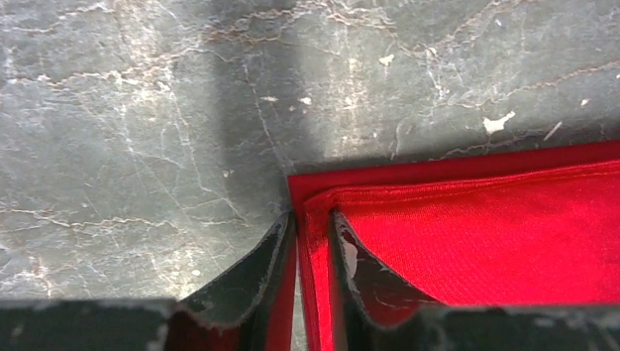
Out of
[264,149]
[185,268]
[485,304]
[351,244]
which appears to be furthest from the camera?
[485,304]

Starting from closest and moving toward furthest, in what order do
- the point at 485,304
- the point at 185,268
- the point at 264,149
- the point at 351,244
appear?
1. the point at 351,244
2. the point at 264,149
3. the point at 185,268
4. the point at 485,304

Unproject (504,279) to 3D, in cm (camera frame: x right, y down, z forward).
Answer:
(8.0, 4.3, 17.5)

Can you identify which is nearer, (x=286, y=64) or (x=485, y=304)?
(x=286, y=64)

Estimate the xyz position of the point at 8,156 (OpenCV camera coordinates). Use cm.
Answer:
(-8.8, -0.6, 12.4)

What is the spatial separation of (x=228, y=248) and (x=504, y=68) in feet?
0.361

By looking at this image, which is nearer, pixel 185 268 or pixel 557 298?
pixel 185 268

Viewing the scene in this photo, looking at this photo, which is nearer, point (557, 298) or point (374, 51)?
point (374, 51)

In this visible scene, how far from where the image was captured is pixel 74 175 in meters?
0.130

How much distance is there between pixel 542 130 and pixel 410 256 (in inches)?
2.52

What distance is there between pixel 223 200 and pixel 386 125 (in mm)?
59

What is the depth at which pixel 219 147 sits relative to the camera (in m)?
0.132

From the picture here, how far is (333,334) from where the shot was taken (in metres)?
0.125

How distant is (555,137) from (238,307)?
0.128 metres

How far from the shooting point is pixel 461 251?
161 millimetres

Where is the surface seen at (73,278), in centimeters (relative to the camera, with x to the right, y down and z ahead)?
(-8.4, 3.6, 15.2)

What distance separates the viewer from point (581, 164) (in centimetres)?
15.0

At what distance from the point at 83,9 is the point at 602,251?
0.204 metres

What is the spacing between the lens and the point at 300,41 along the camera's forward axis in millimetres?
118

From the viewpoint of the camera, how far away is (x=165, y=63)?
0.381ft

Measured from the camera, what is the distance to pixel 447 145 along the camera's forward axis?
143 millimetres

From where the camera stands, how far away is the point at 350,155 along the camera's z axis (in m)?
0.140

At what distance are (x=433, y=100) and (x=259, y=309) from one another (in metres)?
0.090
